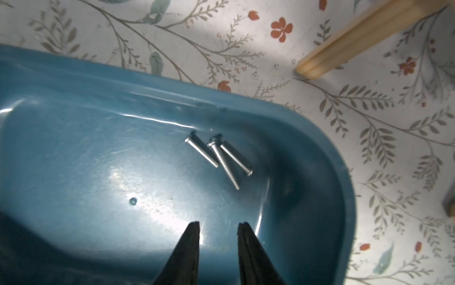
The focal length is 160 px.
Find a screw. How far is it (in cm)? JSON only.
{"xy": [188, 140], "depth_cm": 12.6}
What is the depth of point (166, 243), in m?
0.136
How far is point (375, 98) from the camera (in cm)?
13.1
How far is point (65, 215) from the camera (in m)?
0.130
